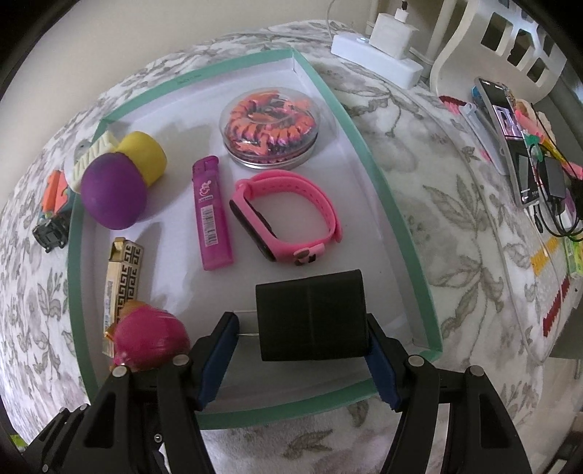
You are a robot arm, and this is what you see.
The depth of the spot at pixel [297, 175] is 5 inches.
The distance separating the spot at pixel [200, 301] and the spot at pixel [468, 261] is roughly 8 inches.
The straight-line distance between the spot at pixel [155, 155] and the spot at pixel [302, 174] is 4 inches.
The distance separating the spot at pixel [329, 227] and the spot at pixel [286, 445] is roughly 6 inches.
